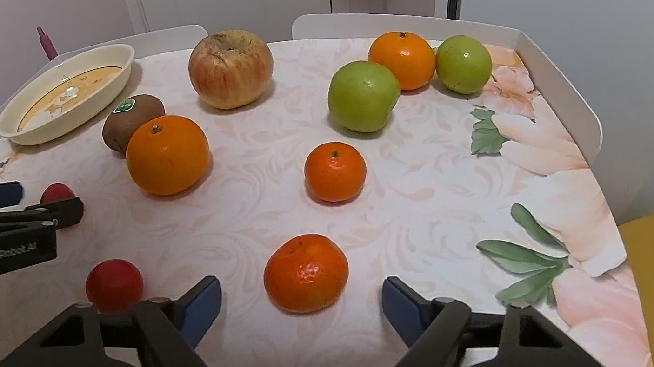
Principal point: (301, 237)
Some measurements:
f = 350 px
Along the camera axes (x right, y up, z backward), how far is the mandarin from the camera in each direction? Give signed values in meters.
(0.003, -0.031, -0.148)
